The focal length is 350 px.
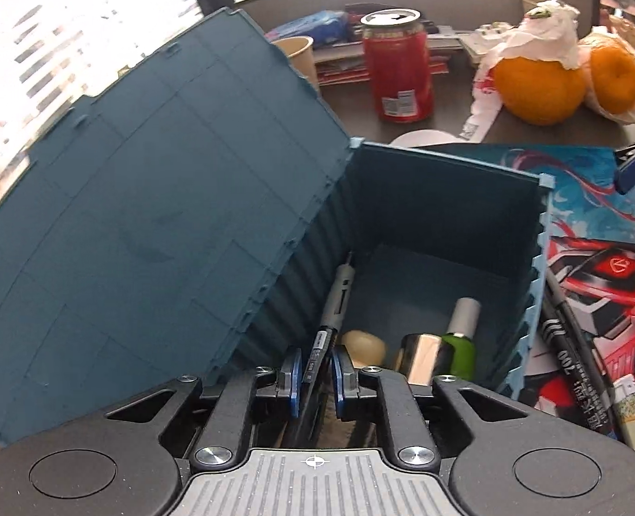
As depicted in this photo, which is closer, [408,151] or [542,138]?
[408,151]

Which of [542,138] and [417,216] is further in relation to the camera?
[542,138]

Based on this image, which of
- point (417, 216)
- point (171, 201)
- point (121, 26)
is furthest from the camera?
point (121, 26)

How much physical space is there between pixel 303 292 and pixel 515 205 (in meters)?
0.118

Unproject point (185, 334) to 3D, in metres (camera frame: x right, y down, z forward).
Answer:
(-0.050, 0.028, 0.123)

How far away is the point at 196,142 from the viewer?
129 millimetres

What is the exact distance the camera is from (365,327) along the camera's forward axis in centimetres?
21.6

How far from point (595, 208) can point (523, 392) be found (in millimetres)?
172

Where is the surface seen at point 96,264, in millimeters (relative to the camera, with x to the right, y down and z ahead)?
(-76, 1, 103)

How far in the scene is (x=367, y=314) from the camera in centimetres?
22.1

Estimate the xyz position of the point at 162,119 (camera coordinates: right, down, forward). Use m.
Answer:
(-0.060, -0.055, 0.120)

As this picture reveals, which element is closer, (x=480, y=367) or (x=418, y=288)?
(x=480, y=367)

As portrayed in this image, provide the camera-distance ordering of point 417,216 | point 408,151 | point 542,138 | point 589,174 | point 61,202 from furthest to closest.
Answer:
point 542,138, point 589,174, point 417,216, point 408,151, point 61,202

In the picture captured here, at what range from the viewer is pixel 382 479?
5.1cm

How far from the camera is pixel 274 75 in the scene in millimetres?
153

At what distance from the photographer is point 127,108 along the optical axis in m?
0.110

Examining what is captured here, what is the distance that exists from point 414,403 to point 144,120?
0.132 m

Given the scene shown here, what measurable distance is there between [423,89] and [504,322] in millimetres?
234

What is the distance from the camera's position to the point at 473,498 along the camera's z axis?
0.043 m

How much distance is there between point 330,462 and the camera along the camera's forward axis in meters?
0.056

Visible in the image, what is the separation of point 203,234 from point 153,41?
1.360 feet

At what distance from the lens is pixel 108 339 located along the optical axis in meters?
0.104

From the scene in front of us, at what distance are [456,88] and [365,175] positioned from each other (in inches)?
10.30
